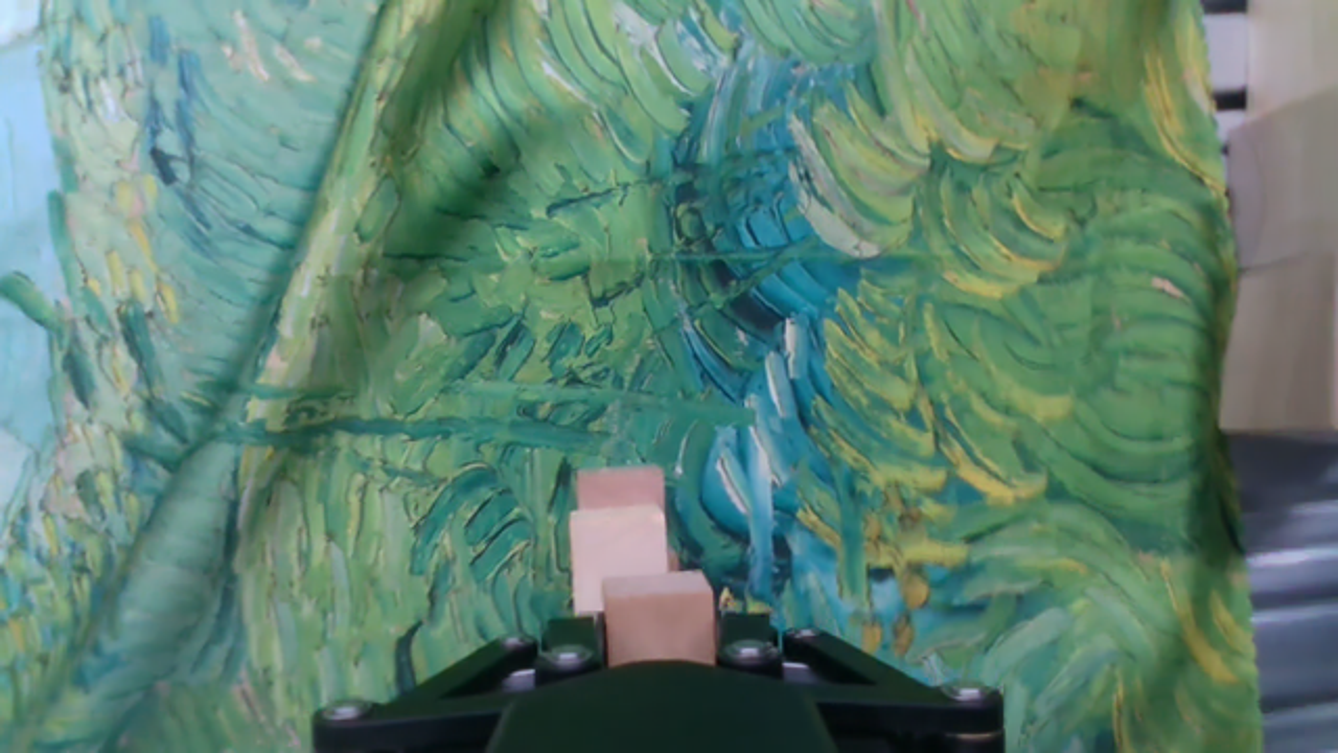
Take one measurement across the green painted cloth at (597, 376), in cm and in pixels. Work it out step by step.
True size ≈ 43.3 cm
Opposite edges: (53, 376), (1217, 376)
Size in pixels = 1217 - 53 = 1164 px
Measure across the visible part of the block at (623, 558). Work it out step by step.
True size ≈ 3.0 cm
Opposite edges: (572, 563), (668, 554)
Size in pixels = √((668 - 572)² + (563 - 554)²) = 96 px
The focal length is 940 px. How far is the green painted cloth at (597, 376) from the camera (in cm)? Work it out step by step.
Distance = focal length · true size / size in pixels = 940 · 43.3 / 1164 = 35.0 cm
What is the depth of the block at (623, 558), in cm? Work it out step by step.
Distance = focal length · true size / size in pixels = 940 · 3.0 / 96 = 29.4 cm
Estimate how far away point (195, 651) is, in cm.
33.2
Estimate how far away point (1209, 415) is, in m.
0.373
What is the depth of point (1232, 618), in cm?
37.3
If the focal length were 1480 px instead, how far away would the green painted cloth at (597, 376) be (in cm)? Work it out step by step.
Distance = focal length · true size / size in pixels = 1480 · 43.3 / 1164 = 55.1 cm
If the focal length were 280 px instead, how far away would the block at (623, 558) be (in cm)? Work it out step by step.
Distance = focal length · true size / size in pixels = 280 · 3.0 / 96 = 8.8 cm
